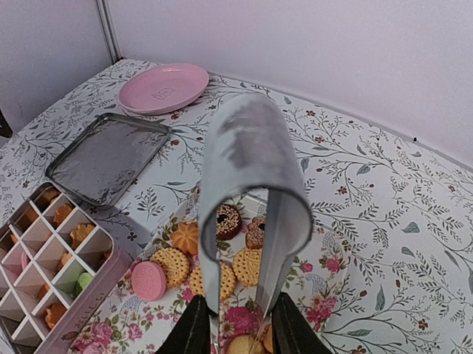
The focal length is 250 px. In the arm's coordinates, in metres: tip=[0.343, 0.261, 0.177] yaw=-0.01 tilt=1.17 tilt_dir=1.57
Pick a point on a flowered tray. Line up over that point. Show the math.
Flowered tray: pixel (318, 273)
Where the gripper would land: (245, 336)
Gap right in the picture ≈ 0.082 m
Gap up in the picture ≈ 0.066 m
Picture right, in the arm's axes = (cos(yaw), sin(yaw)) = (cos(-0.01), sin(-0.01)) = (1.000, -0.010)
Picture up, in the arm's axes = (-sin(yaw), cos(yaw)) = (0.010, 1.000)
Move = gap right × picture right + gap up × picture up = 0.082 × (1.000, -0.010) + 0.066 × (0.010, 1.000) = (0.083, 0.065) m
Goal = tip + move = (0.343, 0.261) + (0.083, 0.065) = (0.426, 0.326) m
Distance to move = √(0.083² + 0.065²) = 0.105 m
Lined up to begin with (within 0.02 m)? 0.105 ≥ 0.02, so no
